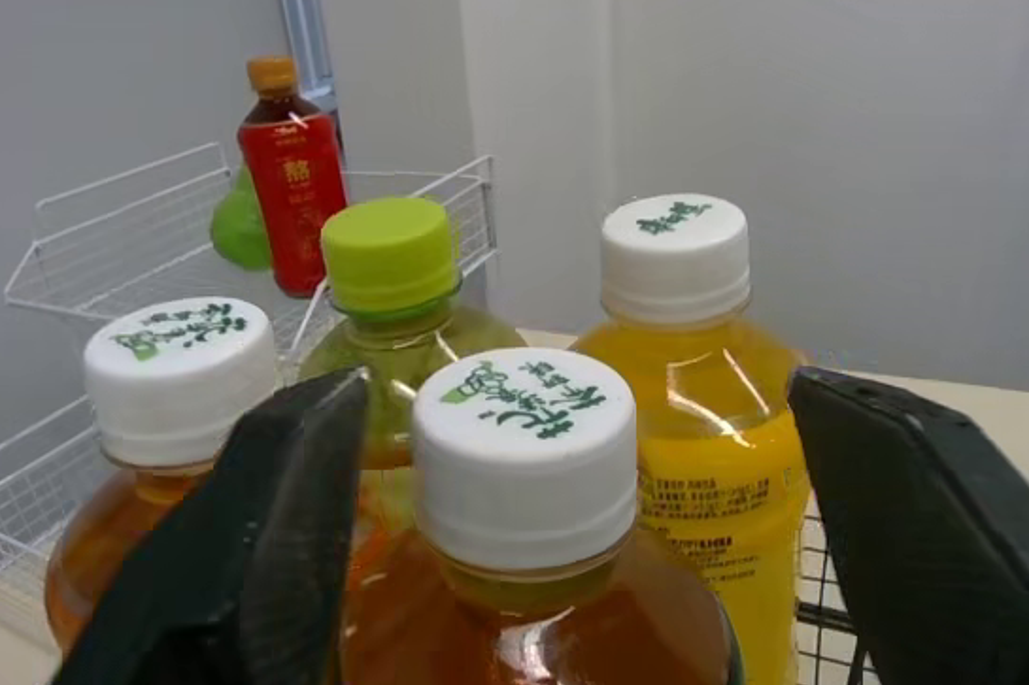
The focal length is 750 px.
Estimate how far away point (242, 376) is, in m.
0.13
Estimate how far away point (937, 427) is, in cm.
7.5
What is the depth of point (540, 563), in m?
0.10
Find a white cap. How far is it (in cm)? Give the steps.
Pixel: (525, 431)
Endpoints: (414, 458), (635, 458)
Span in pixels = 635 - 414 = 221 px
True span ~ 2.9 cm
Depth = focal length * true span / span in pixels = 750 * 2.9 / 221 = 9.8 cm
